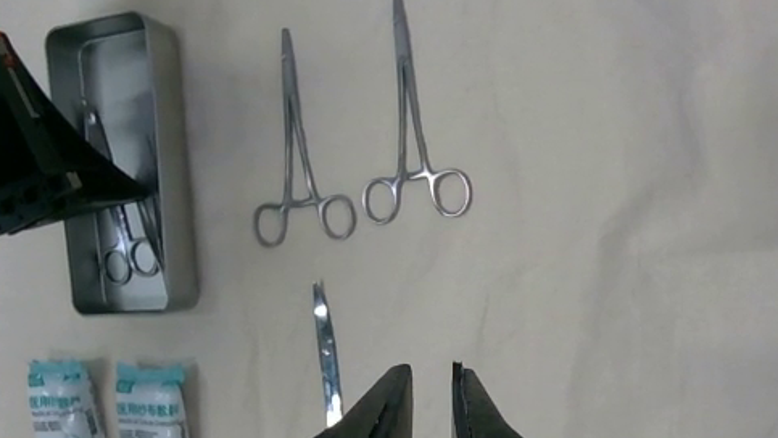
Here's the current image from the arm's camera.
[request] Camera distance of the grey metal tray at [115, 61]? In centimetres, please. Digits only.
[reply] 45.0
[request] Camera distance of the silver instrument at [290, 94]? In centimetres, please. Digits only.
[reply] 41.2
[request] With respect to the gripper, is the grey metal tray located on the left or on the right?
[reply] left
[request] lateral delta fingertips to the silver instrument at [290, 94]
In centimetres, please. Digits only. Positive means left.
[reply] 10.3
